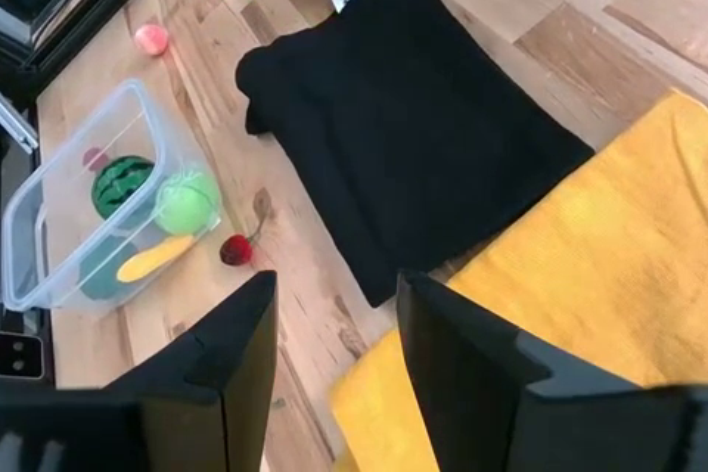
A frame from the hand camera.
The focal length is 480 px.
depth from camera for the striped watermelon at pixel column 123, row 176
[cm]

I'd estimate 37.3 cm.

Is the target, the striped watermelon at pixel column 123, row 176, left or right of where the fingers are?

The answer is left.

L/R offset to the yellow cloth at pixel column 621, row 270 from the tips? [cm]

Should be 13.4 cm to the right.

How far is the black cloth at pixel column 428, row 152 laterally from where the fingertips are? [cm]

Roughly 6.7 cm to the right.

what is distance of the black cloth at pixel column 428, row 152 to the camera
[cm]

Maybe 28.5 cm.

